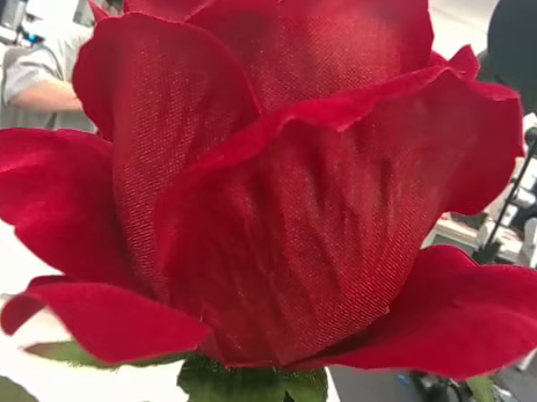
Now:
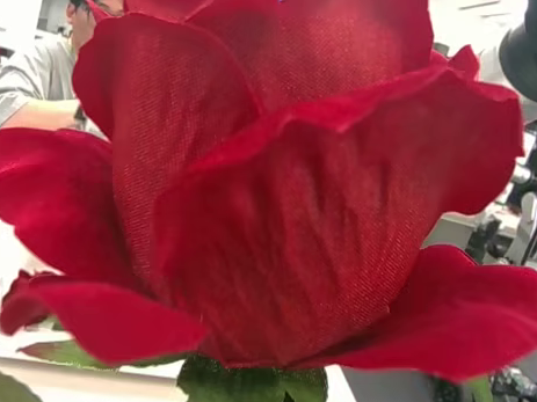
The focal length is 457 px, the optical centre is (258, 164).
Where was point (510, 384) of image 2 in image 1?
out of view
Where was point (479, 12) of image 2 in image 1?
hidden
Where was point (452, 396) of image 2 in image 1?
out of view
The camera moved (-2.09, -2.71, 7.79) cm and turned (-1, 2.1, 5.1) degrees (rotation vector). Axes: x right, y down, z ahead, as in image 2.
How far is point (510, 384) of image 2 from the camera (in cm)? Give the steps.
In image 1: out of view, so can't triangulate
Estimated depth ~ 202.3 cm
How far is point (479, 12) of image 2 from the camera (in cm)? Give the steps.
In image 1: hidden, so can't triangulate
Estimated depth ~ 519.5 cm
